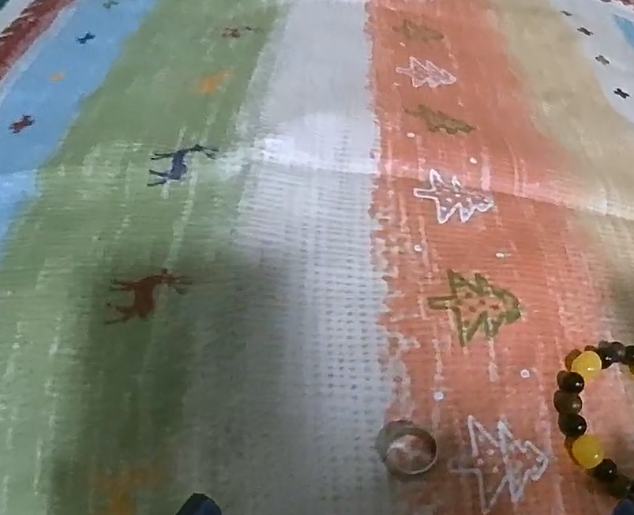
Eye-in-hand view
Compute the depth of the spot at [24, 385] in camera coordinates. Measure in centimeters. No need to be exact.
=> Roughly 17cm.
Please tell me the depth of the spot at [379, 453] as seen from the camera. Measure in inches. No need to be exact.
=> Around 6in.
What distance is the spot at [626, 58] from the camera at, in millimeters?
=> Roughly 414mm.
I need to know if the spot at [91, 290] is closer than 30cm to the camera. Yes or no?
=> Yes.
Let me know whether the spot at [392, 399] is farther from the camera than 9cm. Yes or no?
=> Yes.
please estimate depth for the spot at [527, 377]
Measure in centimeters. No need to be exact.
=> 18cm.
